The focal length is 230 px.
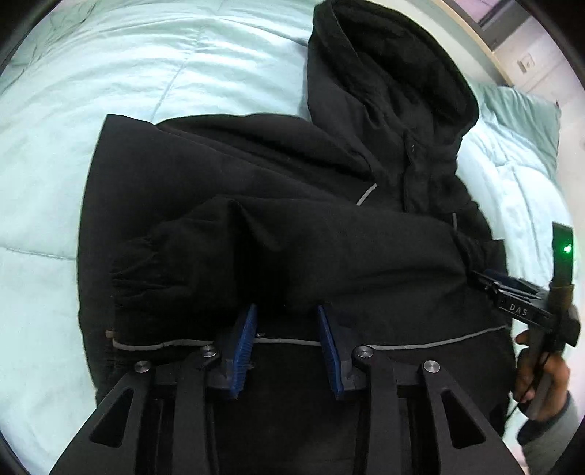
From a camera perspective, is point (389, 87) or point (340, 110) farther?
point (389, 87)

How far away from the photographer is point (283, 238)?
0.373ft

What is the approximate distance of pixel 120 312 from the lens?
8.4 cm

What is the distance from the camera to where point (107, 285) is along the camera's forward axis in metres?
0.09

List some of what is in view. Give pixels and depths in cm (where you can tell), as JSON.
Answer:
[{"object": "black hooded jacket", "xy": [293, 175], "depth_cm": 14.4}, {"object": "mint pillow", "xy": [522, 121]}, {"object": "pale mint bedspread", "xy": [165, 55]}]

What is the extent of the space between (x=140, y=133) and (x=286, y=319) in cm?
14.2

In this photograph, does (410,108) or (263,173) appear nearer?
(263,173)

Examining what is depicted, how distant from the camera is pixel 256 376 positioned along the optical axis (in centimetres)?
9.5

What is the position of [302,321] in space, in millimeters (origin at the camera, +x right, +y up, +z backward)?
(7, -40, -118)

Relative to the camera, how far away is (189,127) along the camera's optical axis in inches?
5.10

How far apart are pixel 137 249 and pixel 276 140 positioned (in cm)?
11.0

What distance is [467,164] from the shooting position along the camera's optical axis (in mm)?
286

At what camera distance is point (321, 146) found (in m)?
0.15

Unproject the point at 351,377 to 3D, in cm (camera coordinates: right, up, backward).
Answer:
(2.1, -4.3, -6.5)

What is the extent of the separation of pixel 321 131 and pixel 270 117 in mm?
38

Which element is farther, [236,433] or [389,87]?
[389,87]

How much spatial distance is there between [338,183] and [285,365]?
0.401 feet

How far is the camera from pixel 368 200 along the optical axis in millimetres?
161
